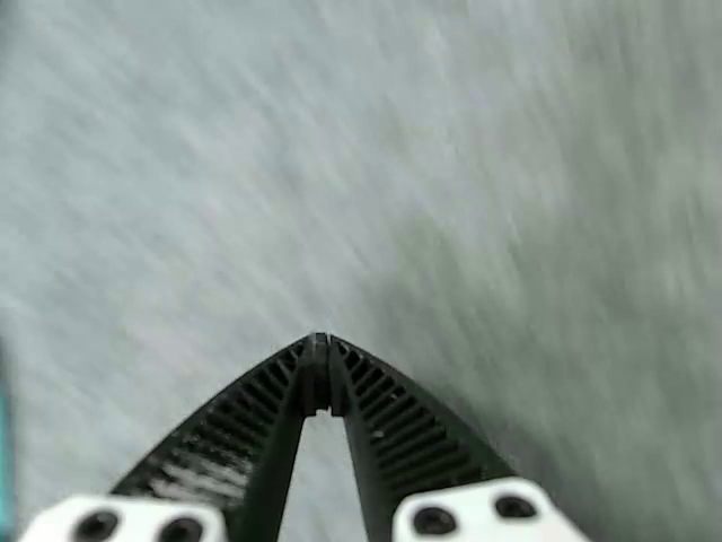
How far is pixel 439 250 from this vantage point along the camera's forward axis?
0.147 m

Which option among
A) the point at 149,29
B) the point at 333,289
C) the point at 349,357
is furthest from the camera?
the point at 149,29

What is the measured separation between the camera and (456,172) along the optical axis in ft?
0.491

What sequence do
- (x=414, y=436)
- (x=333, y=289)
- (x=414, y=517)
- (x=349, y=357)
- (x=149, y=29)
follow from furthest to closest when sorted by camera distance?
1. (x=149, y=29)
2. (x=333, y=289)
3. (x=349, y=357)
4. (x=414, y=436)
5. (x=414, y=517)

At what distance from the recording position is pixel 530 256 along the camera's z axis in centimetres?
14.0

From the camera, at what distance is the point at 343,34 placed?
6.59 inches

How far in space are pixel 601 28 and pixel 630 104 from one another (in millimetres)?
24

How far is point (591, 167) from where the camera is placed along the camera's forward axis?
14.0cm

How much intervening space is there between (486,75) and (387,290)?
0.070 meters

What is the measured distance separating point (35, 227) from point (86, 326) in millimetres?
45

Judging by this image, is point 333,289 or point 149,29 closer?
point 333,289

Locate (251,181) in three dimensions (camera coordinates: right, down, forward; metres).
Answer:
(-0.031, -0.028, 0.168)

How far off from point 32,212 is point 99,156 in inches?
1.35

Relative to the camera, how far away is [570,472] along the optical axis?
5.08 inches

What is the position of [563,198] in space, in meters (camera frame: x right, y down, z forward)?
(0.059, -0.018, 0.140)

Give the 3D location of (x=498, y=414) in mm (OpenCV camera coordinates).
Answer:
(40, 39, 136)

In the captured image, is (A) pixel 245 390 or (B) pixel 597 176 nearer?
(A) pixel 245 390

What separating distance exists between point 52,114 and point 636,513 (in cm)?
22.9

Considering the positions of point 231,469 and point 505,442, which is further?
point 505,442

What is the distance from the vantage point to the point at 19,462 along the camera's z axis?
17.5 cm

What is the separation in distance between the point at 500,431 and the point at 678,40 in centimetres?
11.7

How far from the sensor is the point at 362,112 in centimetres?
16.1

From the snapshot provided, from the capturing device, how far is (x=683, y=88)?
0.137 m
